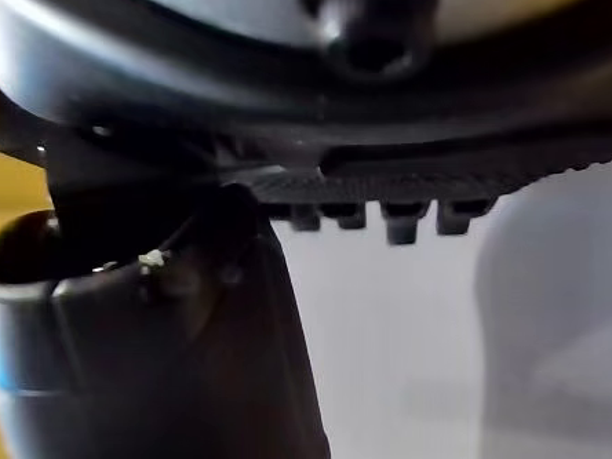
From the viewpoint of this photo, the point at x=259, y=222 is 7.2 cm away.
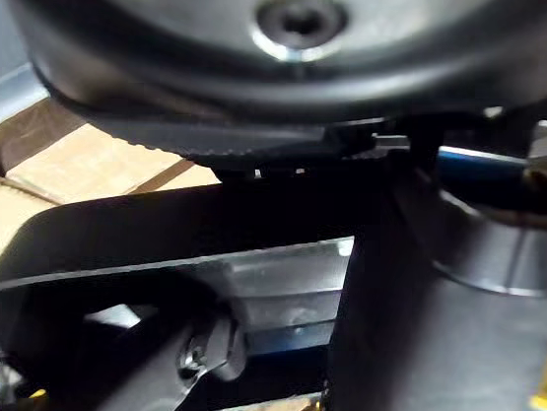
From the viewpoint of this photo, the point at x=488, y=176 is 4.4 cm away.
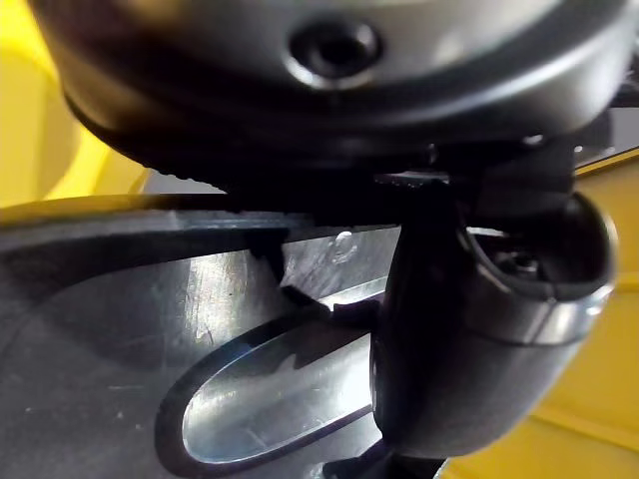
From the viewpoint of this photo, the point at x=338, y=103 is 4.6 cm away.
